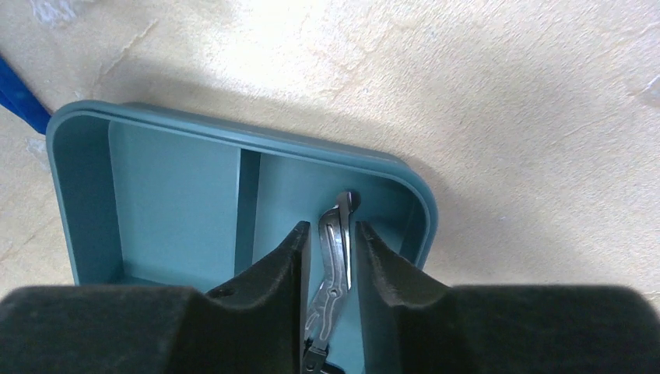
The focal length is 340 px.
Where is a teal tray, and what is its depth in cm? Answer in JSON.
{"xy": [188, 188], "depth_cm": 16.4}
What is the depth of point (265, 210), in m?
0.163
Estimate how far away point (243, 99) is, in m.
0.144
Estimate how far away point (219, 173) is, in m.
0.159
